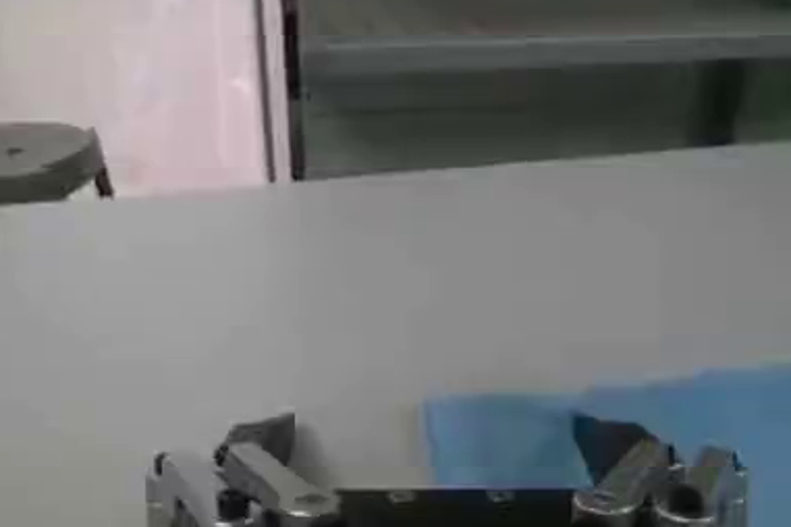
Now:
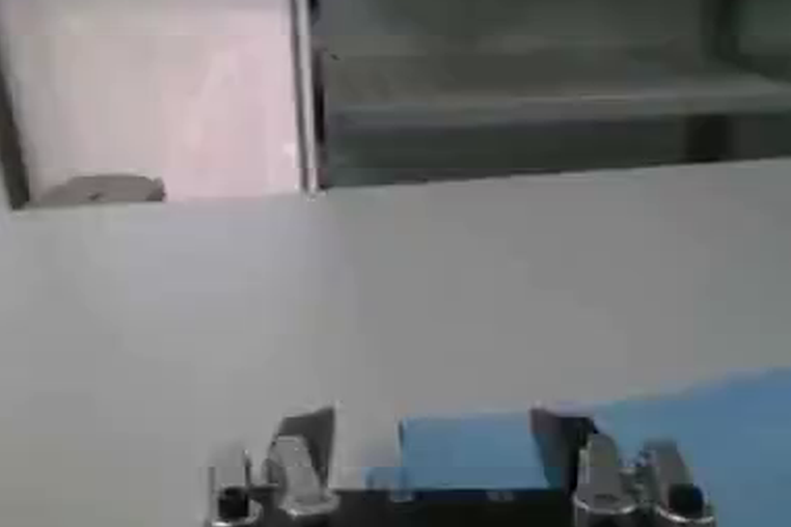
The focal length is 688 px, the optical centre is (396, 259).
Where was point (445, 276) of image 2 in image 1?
[554, 352]
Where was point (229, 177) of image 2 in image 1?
[179, 128]
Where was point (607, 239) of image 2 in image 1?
[779, 267]
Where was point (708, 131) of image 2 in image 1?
[726, 78]
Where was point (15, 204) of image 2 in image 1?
out of view
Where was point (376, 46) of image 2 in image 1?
out of view
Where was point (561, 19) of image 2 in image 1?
out of view
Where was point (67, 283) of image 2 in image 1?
out of view
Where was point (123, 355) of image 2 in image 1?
out of view
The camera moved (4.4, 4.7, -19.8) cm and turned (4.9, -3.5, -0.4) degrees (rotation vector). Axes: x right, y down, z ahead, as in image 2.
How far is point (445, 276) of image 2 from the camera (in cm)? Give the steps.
Same point in image 1: (554, 352)
Lens distortion: small
With the camera's turn undone = (554, 352) rotated by (-4.9, 3.5, 0.4) degrees = (601, 416)
Parallax in x = 601 - 445 = 156 px
Pixels from centre = 601 - 396 = 205 px
Depth = (focal length * move right - pixels from centre * move ahead) / parallax = (688 * 4.4 - 205 * (-19.8)) / 156 = (3027.2 - (-4059)) / 156 = 7086.2 / 156 = 45.4 cm
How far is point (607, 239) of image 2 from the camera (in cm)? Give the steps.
Same point in image 1: (779, 267)
Lens distortion: small
With the camera's turn undone = (779, 267) rotated by (-4.9, 3.5, 0.4) degrees = (838, 330)
Parallax in x = 838 - 607 = 231 px
Pixels from centre = 838 - 396 = 442 px
Depth = (focal length * move right - pixels from centre * move ahead) / parallax = (688 * 4.4 - 442 * (-19.8)) / 231 = (3027.2 - (-8751.6)) / 231 = 11778.8 / 231 = 51.0 cm
